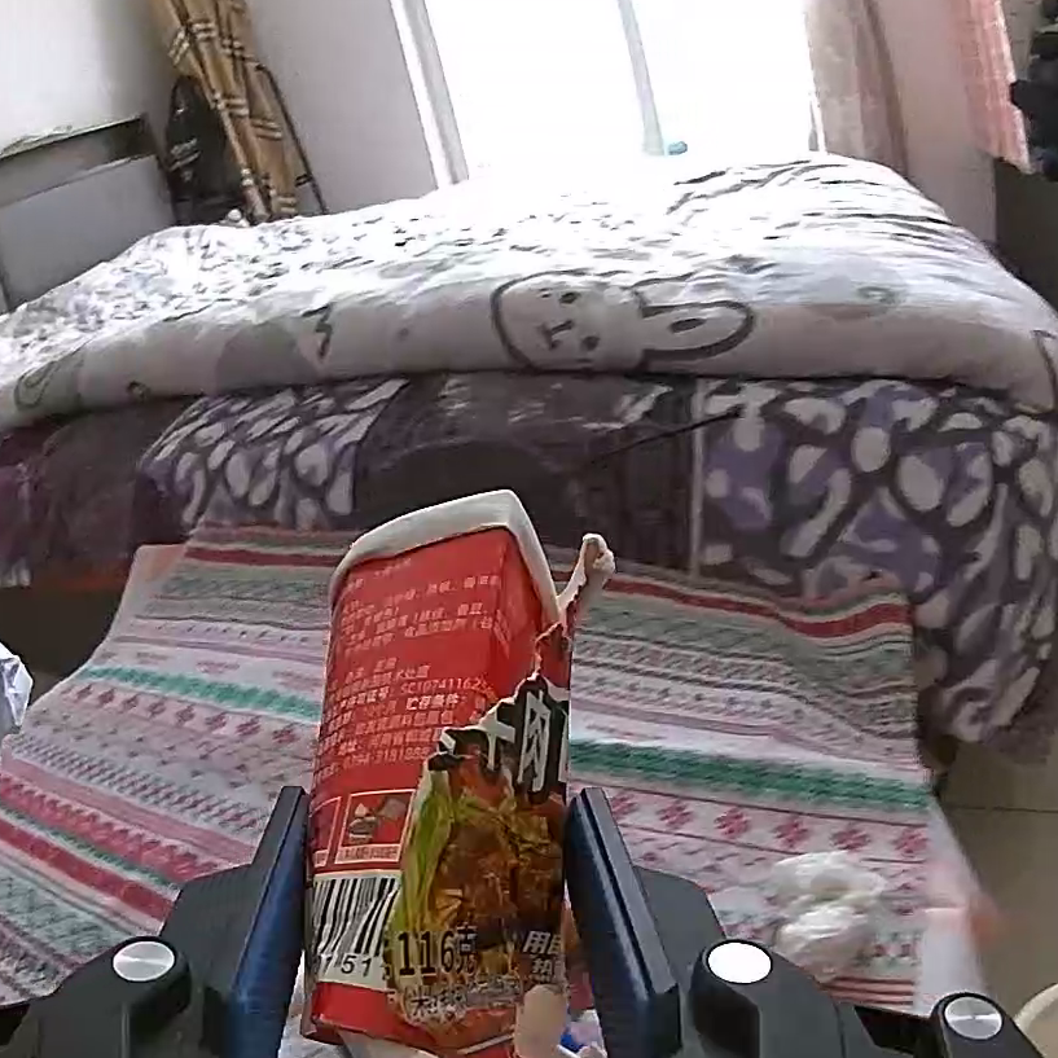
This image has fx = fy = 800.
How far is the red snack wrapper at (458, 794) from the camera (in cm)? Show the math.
Real size ≈ 3.5 cm
Endpoints: (313, 777), (564, 807)
Size in pixels = √((564 - 313)² + (807 - 777)²) = 253 px
Depth = focal length · real size / size in pixels = 800 · 3.5 / 253 = 11.1 cm
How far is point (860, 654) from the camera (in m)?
0.441
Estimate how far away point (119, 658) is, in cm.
59.3
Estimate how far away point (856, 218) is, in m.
0.805
